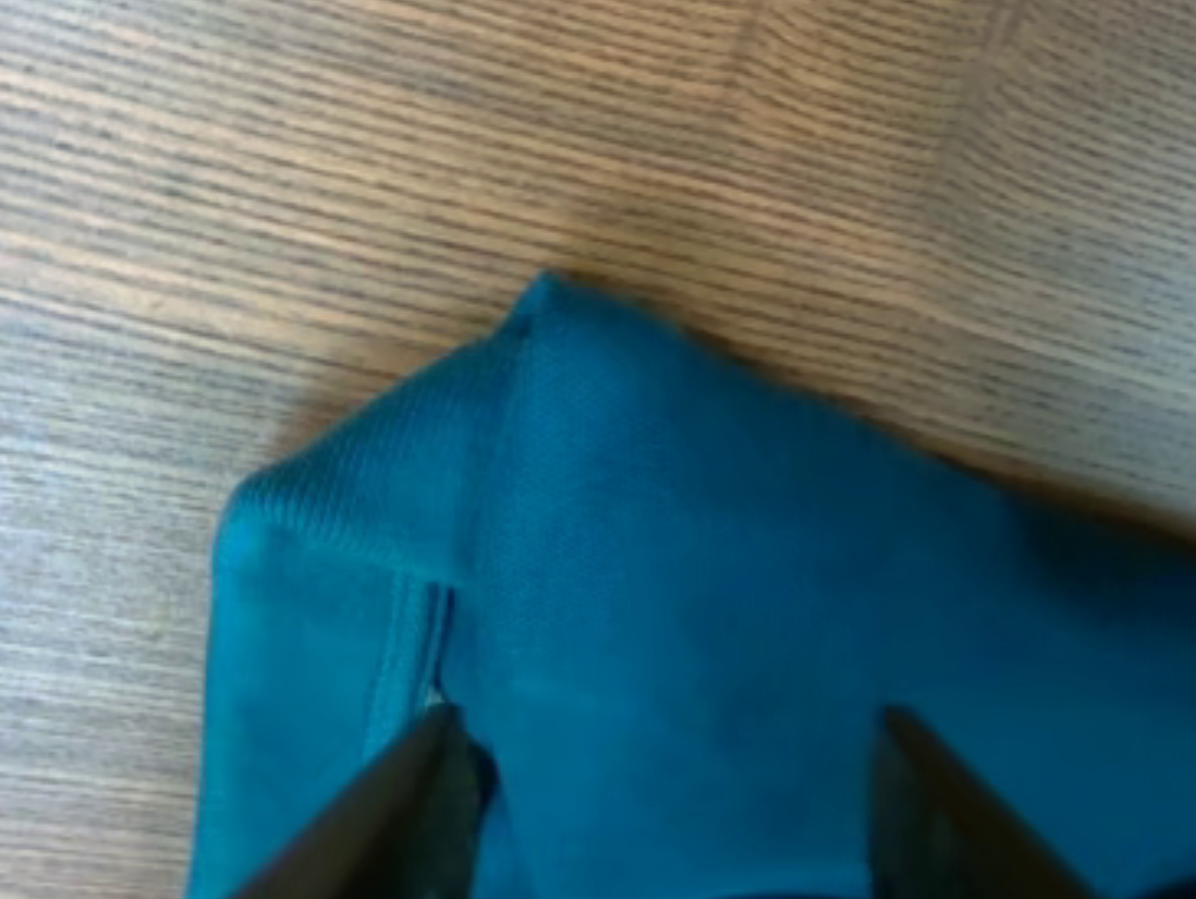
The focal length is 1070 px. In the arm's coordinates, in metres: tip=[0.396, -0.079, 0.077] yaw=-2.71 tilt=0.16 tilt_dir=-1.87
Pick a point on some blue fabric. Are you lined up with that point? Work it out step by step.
Blue fabric: at (599, 537)
Going straight down, the gripper lands at: (627, 464)
Offset right in the image ≈ -0.005 m
Offset up in the image ≈ -0.012 m
Image right, in the arm's axes = (cos(yaw), sin(yaw)) = (cos(-2.71), sin(-2.71)) = (-0.908, -0.418)
Image up, in the arm's axes = (-sin(yaw), cos(yaw)) = (0.418, -0.908)
Move = offset right * image right + offset up * image up = -0.005 * (-0.908, -0.418) + (-0.012) * (0.418, -0.908) = (0.000, 0.013) m
Target = tip + move = (0.396, -0.079) + (0.000, 0.013) = (0.396, -0.066) m
Distance to move = sqrt(0.000^2 + 0.013^2) = 0.013 m
Lined up (within 0.02 m)? 0.013 < 0.02, so yes
